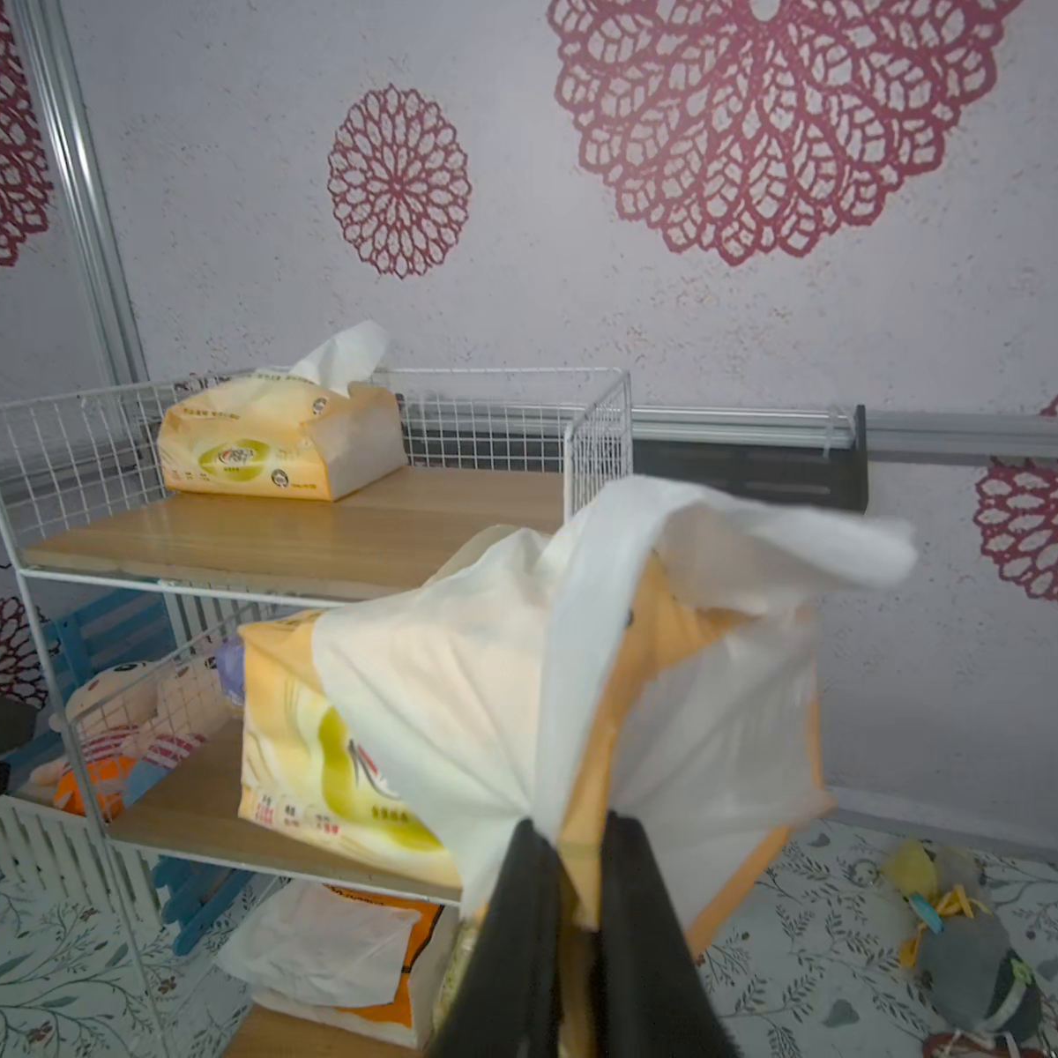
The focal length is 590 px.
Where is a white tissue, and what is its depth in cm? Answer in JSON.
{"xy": [346, 358], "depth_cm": 41.4}
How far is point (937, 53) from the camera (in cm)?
47.7
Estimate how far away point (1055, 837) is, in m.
0.64
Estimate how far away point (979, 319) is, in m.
0.53
